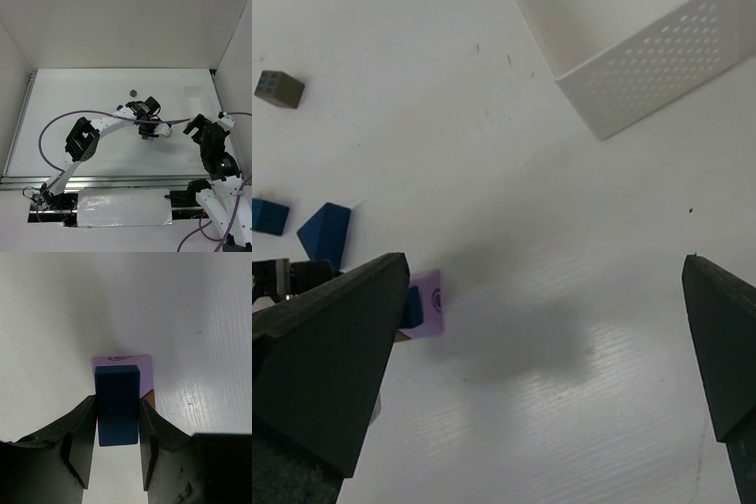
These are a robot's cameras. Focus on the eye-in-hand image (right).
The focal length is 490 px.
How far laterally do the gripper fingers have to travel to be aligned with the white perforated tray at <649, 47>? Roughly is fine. right: 6 cm
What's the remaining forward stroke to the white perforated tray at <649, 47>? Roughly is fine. 18 cm
